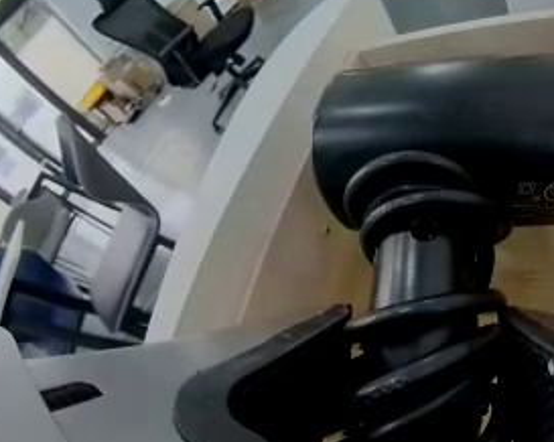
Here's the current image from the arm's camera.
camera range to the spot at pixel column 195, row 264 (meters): 0.143
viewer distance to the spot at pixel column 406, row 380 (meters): 0.077
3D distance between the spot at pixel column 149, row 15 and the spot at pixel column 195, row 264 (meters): 2.050
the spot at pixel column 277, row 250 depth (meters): 0.159
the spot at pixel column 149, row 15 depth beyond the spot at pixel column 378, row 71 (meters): 1.549
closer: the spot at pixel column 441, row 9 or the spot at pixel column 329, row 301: spot at pixel column 329, row 301
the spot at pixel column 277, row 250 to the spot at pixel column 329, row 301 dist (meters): 0.048
